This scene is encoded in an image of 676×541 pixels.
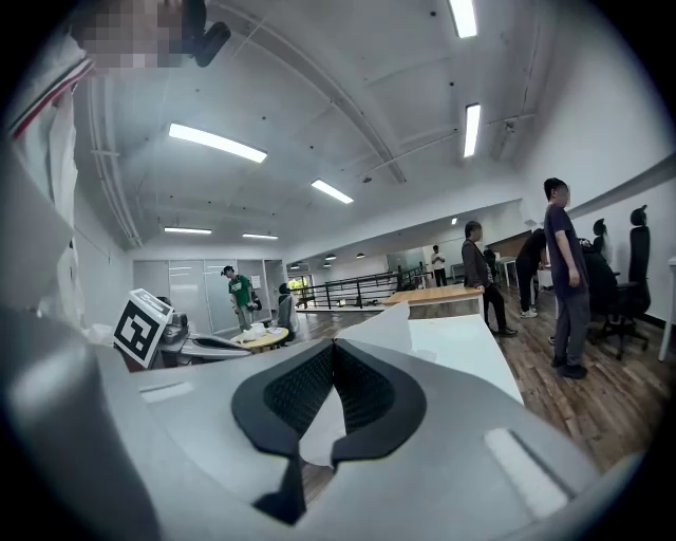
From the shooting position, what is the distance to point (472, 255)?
1.46 meters

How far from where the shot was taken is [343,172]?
10.492ft

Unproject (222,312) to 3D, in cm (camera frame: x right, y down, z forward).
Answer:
(-325.4, 136.2, 380.1)

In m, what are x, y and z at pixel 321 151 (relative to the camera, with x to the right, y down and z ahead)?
(-0.290, -2.008, 2.487)

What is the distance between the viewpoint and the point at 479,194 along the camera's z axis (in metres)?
2.49

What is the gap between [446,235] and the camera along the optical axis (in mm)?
5018

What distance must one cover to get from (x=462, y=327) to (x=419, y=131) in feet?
9.57

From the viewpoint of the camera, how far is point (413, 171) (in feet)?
10.13

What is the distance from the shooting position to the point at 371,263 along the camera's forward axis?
5.19 meters

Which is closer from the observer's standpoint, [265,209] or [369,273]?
[265,209]

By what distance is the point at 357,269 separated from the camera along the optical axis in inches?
211.67

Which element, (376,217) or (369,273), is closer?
(376,217)

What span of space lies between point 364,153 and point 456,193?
2.12 m

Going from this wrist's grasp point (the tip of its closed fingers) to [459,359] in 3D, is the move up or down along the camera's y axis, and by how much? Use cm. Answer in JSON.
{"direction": "down", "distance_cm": 30.2}

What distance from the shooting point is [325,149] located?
245.2 cm

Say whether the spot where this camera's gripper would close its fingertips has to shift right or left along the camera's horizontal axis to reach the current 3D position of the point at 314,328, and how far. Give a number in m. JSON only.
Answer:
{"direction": "left", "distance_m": 0.535}

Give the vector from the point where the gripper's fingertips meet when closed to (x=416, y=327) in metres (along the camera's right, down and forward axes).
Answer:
(0.493, 0.337, 0.778)

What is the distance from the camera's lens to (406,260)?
206.40 inches

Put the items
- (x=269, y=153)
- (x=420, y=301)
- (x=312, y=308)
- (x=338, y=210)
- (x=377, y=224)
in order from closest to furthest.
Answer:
1. (x=420, y=301)
2. (x=269, y=153)
3. (x=377, y=224)
4. (x=338, y=210)
5. (x=312, y=308)

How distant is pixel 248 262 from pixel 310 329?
3076 millimetres

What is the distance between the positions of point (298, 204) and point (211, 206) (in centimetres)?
234.9

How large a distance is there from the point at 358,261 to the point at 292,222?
111.33 inches

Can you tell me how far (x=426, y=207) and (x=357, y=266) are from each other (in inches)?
113.93

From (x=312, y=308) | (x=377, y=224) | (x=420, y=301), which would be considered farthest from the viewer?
(x=312, y=308)

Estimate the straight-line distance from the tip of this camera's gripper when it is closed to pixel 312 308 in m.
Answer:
5.43

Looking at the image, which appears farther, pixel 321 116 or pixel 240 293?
pixel 240 293

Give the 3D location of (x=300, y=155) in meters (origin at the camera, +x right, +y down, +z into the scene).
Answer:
(-0.676, -1.956, 2.513)
